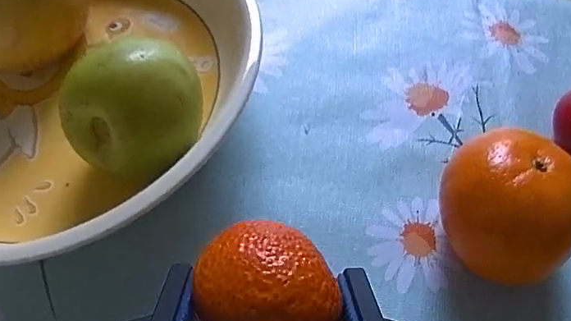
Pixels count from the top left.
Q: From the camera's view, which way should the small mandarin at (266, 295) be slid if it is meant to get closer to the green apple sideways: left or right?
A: left
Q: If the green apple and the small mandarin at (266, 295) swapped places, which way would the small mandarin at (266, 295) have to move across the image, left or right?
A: left
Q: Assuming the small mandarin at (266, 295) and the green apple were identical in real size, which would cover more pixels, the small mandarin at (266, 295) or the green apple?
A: the small mandarin
